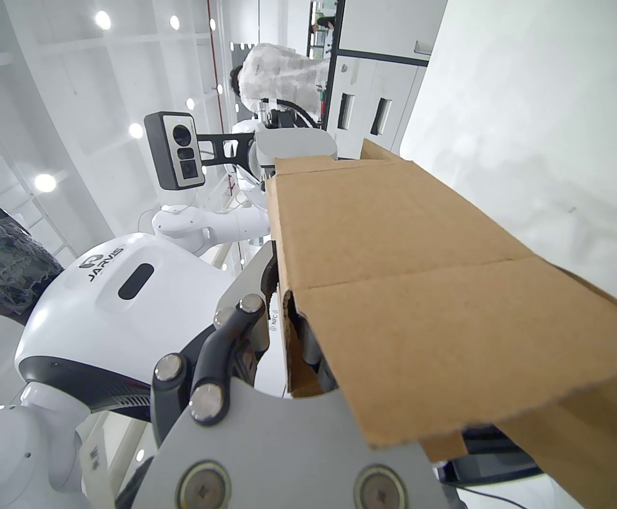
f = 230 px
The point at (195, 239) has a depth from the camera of 0.588 meters.
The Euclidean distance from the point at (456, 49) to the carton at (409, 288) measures 0.532 meters.
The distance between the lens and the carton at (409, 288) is 0.076 meters.
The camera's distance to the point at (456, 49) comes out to 0.376 meters.
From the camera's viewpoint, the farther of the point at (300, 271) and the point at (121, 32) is the point at (121, 32).
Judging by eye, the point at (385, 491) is 0.043 meters from the camera.
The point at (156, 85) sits 4.700 meters from the camera.
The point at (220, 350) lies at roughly 0.072 meters from the camera.
